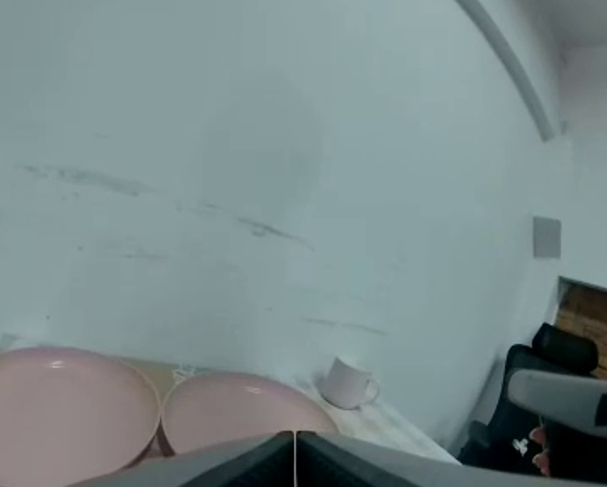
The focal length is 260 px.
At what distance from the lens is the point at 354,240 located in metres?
0.573

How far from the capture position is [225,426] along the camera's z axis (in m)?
0.280

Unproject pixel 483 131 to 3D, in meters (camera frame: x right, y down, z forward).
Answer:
(0.631, -0.424, 0.820)

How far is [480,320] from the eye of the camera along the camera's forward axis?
0.918 m

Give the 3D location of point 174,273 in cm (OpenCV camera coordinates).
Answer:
(-21.8, 4.3, 40.3)

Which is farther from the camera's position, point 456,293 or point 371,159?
point 456,293

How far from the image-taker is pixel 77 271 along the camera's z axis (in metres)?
0.328

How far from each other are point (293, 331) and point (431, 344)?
0.530 meters

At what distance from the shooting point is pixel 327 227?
0.538 metres

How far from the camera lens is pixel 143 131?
1.224ft

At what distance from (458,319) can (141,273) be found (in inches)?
38.03

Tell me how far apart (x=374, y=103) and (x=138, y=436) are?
737mm

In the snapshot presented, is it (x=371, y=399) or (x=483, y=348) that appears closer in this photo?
(x=371, y=399)

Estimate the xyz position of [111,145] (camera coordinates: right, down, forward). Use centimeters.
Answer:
(-29.7, -17.1, 35.1)

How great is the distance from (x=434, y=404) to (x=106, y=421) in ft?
3.547

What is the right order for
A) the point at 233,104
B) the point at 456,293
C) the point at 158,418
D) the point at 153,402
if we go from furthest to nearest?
the point at 456,293, the point at 233,104, the point at 153,402, the point at 158,418

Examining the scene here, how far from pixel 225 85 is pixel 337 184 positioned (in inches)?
11.10

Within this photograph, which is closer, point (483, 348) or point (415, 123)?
point (415, 123)

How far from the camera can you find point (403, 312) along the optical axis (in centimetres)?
67.1

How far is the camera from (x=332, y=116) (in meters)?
0.529

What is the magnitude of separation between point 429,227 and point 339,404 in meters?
0.527

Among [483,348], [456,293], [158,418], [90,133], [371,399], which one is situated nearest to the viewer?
[158,418]

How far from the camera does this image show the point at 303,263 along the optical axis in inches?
20.34
